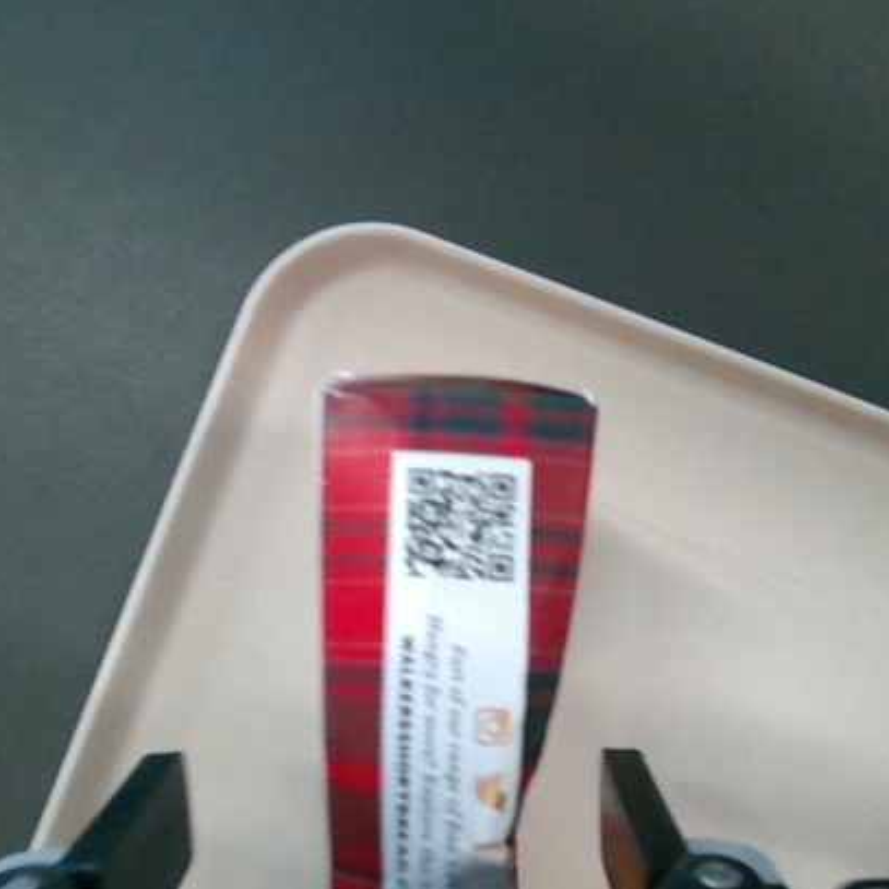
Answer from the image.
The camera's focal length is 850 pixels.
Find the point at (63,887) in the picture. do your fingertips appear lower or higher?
Higher.
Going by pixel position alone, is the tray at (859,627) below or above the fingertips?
Above.
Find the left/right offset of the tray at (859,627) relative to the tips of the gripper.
Right by 0.12 m.
